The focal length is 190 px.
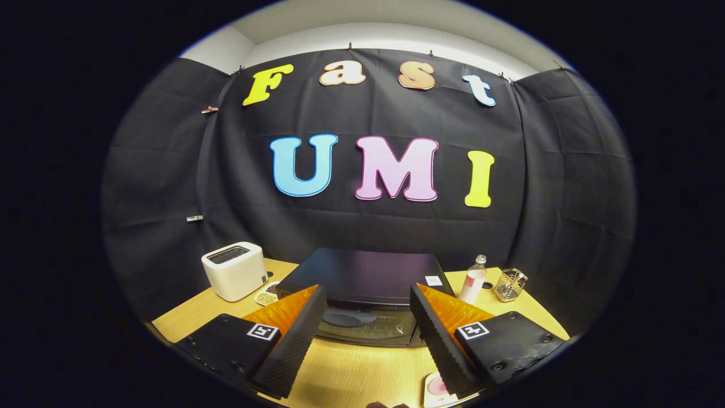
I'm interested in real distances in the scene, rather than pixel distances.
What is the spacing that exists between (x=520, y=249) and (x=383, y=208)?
85.3 centimetres

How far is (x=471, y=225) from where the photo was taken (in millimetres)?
804

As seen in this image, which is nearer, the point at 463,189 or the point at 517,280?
the point at 517,280

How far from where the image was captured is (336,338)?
30.8 centimetres

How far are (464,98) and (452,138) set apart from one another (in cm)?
33.8

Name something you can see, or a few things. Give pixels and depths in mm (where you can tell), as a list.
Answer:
- black toaster oven [362, 277]: 339 mm
- wire-mesh holder [510, 284]
- small patterned dish [265, 295]: 458 mm
- clear bottle [474, 278]
- wooden table [351, 368]
- white pop-up toaster [235, 271]: 406 mm

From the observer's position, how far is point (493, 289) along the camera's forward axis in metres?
0.501

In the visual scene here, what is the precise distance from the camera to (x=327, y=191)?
0.788 m

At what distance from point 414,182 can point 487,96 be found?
84.0 cm

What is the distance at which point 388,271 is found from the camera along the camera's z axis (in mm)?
366

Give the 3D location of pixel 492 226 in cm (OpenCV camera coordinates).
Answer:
(64.6, 9.2, 80.5)

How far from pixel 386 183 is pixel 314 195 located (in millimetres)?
319

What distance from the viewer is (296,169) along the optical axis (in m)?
0.775

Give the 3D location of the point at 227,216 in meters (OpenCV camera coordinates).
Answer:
(-0.740, 0.032, 0.780)

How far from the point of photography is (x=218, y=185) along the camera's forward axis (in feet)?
2.505

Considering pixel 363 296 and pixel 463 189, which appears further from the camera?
pixel 463 189

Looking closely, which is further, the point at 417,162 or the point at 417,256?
the point at 417,162

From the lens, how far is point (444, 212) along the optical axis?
0.797 meters
